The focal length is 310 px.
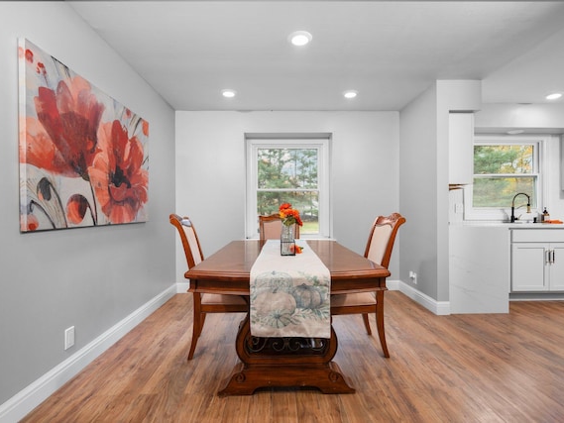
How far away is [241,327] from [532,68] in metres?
3.35

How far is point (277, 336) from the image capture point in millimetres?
1569

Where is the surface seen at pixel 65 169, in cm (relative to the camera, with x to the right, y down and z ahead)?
(-122, -24, 178)

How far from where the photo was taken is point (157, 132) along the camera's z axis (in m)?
3.37

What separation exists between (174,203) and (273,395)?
2.82m

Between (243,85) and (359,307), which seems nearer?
(359,307)

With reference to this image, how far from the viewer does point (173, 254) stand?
3.89 meters

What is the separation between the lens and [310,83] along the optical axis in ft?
10.1

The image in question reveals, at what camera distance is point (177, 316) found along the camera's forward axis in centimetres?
303

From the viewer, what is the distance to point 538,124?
3.72 meters

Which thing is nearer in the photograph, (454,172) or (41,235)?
(41,235)

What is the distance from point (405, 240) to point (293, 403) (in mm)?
2683

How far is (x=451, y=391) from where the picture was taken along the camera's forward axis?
1.71 metres

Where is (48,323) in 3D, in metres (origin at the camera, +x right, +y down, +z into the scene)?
(-1.28, 0.61, 1.72)

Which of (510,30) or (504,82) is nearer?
(510,30)

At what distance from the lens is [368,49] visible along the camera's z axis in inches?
93.9

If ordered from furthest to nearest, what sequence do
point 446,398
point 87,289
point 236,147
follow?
1. point 236,147
2. point 87,289
3. point 446,398

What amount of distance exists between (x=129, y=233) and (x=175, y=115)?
6.26 ft

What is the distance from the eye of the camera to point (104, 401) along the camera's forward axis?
1671 mm

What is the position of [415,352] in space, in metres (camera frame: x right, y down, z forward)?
(0.95, 1.00, 2.19)

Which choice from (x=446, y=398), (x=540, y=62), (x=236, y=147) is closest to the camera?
(x=446, y=398)

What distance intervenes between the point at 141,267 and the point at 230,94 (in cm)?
199

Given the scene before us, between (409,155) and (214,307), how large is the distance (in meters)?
2.88
